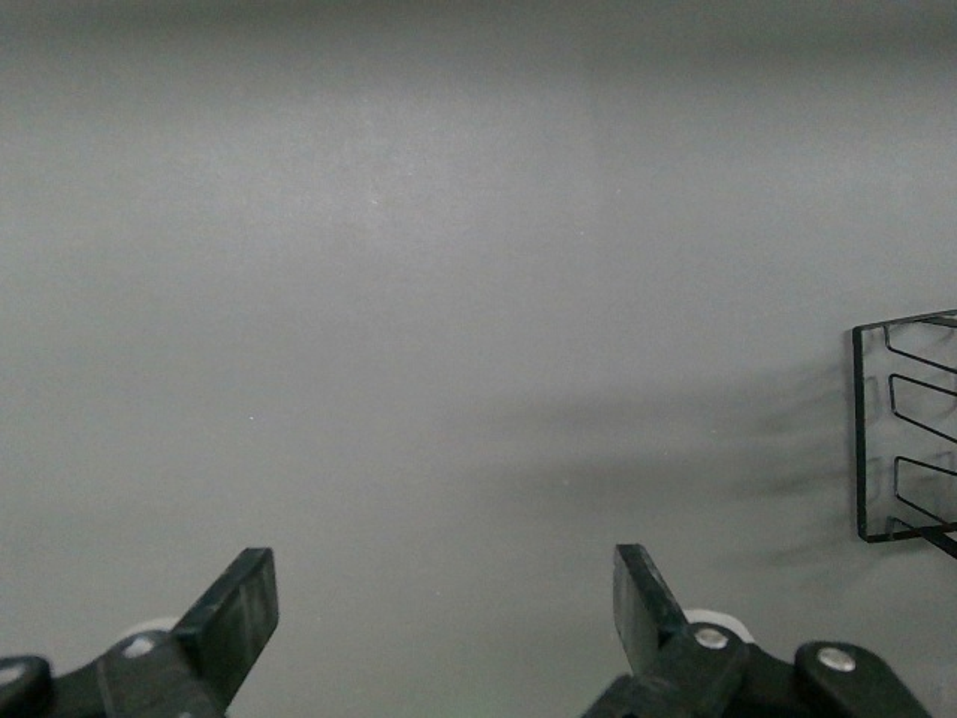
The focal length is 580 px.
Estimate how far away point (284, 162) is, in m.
0.548
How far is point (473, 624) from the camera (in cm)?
62.3
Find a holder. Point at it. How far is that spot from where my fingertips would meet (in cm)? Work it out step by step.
Where the fingertips would meet: pixel (446, 584), depth ≈ 16.4 cm
Holder: pixel (905, 434), depth ≈ 58.1 cm
Ahead = object depth − fingertip depth = 58.1 − 16.4 = 41.7 cm
Right of the fingertips ≈ 43.7 cm
Down from the fingertips ≈ 0.8 cm
Distance = √(ahead² + right² + down²) = √(41.7² + 43.7² + 0.8²) = 60.4 cm
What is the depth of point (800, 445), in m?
0.585
